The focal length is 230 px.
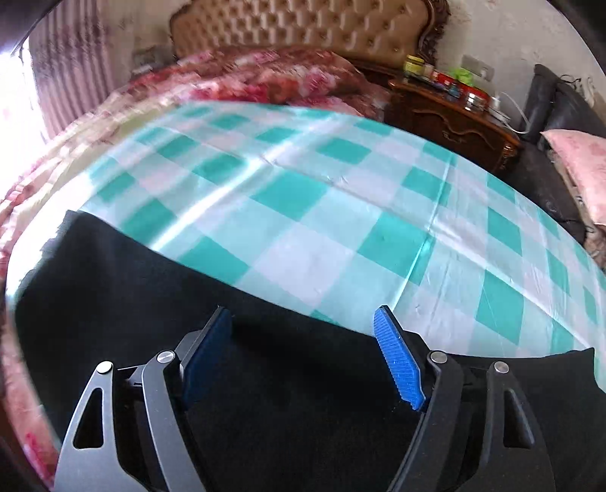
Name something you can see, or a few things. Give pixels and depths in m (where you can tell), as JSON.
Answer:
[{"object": "dark wooden nightstand", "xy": [454, 117], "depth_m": 0.624}, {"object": "checked cloth", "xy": [340, 211], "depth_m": 0.209}, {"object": "tufted tan headboard", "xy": [303, 26]}, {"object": "pink pillow", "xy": [582, 166]}, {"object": "floral bedspread", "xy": [265, 79], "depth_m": 0.578}, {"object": "pants", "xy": [151, 287], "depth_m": 0.139}]

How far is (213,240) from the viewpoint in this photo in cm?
19.0

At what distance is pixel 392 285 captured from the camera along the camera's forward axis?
0.534ft

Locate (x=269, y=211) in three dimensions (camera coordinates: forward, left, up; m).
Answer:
(0.209, 0.032, 0.036)

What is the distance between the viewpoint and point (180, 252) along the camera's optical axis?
0.183m

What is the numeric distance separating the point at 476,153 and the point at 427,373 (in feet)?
3.134

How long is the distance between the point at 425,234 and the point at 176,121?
0.477 meters

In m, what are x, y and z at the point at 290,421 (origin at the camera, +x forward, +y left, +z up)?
(0.102, 0.007, -0.092)

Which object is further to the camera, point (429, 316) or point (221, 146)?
point (221, 146)

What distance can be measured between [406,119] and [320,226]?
81.8 cm

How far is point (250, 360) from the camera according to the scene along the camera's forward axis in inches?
4.64

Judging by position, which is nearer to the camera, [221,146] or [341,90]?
[221,146]

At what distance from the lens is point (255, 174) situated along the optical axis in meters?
0.247

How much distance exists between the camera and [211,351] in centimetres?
8.5

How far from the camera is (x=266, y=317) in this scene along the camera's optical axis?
0.127 m

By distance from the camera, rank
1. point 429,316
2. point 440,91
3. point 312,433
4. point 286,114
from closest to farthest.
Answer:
point 312,433 < point 429,316 < point 286,114 < point 440,91

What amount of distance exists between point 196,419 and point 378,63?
1.370 meters

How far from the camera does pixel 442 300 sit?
154 millimetres
